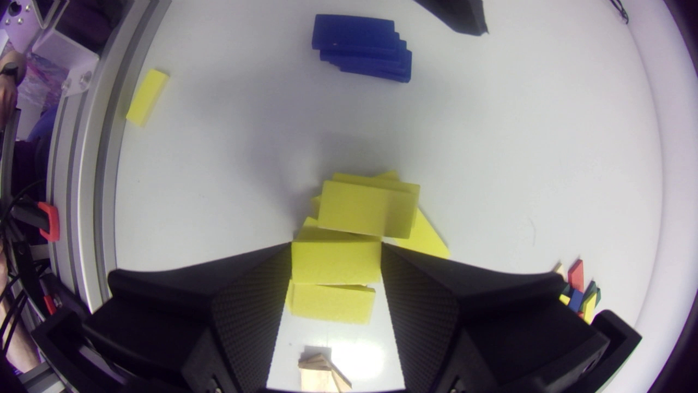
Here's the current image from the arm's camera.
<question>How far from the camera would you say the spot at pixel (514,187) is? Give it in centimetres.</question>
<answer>About 13.9 centimetres.</answer>
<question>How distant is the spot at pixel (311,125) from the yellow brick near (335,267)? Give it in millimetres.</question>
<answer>About 78 millimetres.</answer>
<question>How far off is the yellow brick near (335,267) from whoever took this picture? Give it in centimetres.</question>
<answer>About 11.8 centimetres.</answer>
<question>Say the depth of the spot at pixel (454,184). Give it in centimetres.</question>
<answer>About 13.8 centimetres.</answer>
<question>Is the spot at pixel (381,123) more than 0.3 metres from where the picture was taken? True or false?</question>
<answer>False.</answer>
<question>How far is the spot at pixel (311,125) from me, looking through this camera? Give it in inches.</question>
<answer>About 5.4 inches.</answer>
